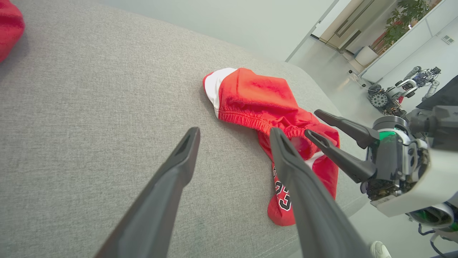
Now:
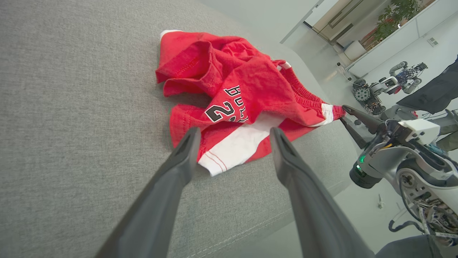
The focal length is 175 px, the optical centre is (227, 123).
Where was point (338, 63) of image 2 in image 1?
[350, 71]
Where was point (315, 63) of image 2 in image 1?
[325, 73]
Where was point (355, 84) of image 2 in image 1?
[370, 90]
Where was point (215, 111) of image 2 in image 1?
moved
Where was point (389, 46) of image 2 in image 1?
[401, 49]
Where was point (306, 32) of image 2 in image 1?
[313, 44]
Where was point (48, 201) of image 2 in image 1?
[90, 231]
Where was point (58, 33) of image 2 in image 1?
[93, 87]
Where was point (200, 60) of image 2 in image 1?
moved
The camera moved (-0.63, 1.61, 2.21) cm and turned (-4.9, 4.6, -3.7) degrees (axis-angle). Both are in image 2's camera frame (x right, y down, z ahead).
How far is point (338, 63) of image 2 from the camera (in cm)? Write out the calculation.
In image 1: (350, 71)
Lens distortion: small
Corrected for the turn = (350, 71) rotated by (4.9, -4.6, 3.7) degrees = (336, 65)
Disparity in x = 336 − 338 = -2 px, too small to triangulate
Depth by eye ≈ 289.8 cm
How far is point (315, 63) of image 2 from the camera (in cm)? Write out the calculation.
In image 1: (325, 73)
Lens distortion: small
Corrected for the turn = (325, 73) rotated by (4.9, -4.6, 3.7) degrees = (313, 65)
Disparity in x = 313 − 315 = -2 px, too small to triangulate
Depth by eye ≈ 220.6 cm
